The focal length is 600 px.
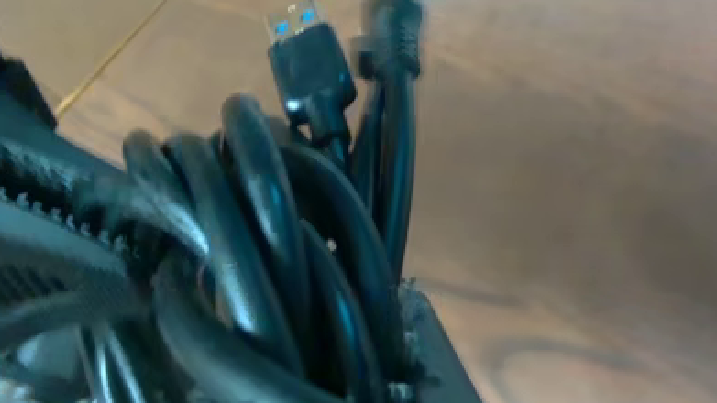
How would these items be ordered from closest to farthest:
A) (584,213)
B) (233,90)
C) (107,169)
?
(107,169) < (584,213) < (233,90)

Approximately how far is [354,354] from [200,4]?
94.8 cm

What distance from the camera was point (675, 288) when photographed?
40.9cm

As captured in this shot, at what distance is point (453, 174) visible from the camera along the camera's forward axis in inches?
21.04

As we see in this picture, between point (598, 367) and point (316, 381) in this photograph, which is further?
point (598, 367)

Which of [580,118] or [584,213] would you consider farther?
[580,118]

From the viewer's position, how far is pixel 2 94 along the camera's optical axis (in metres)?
0.132

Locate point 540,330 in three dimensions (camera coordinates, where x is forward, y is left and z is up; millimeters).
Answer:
(434, -127, -90)

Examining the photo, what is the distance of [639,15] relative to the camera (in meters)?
0.534

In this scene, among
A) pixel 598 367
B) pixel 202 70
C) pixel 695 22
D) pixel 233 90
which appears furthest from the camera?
pixel 202 70

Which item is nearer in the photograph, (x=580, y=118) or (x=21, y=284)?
(x=21, y=284)

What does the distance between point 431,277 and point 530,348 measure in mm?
96

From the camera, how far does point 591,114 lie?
50.4cm

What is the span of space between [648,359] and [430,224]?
19.1 centimetres

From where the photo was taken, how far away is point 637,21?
1.743 feet

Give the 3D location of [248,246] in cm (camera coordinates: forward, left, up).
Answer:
(9.0, 1.7, -0.7)

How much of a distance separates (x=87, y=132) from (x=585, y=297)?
0.738 m

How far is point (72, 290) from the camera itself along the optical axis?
0.404ft

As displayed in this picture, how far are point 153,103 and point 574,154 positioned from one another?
0.589 meters

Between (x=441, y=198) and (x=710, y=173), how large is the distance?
202mm

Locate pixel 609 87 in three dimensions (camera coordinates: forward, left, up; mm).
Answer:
(510, -212, 98)

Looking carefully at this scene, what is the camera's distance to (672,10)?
0.520 metres

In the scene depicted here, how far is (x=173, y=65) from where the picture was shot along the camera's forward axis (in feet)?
2.833
